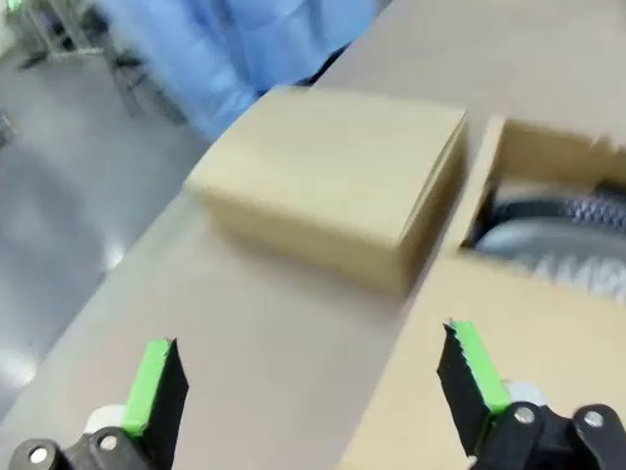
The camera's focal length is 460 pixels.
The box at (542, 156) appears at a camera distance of 17 inches.
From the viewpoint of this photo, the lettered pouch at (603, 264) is 12 inches away.
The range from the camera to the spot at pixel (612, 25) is 25 inches.
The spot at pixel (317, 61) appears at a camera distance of 29 inches.
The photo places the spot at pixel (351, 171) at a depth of 16 inches.
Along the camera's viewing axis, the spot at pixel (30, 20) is 129 inches out.
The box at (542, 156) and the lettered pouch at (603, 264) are 7 inches apart.
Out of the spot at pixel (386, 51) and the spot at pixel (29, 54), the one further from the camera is the spot at pixel (29, 54).
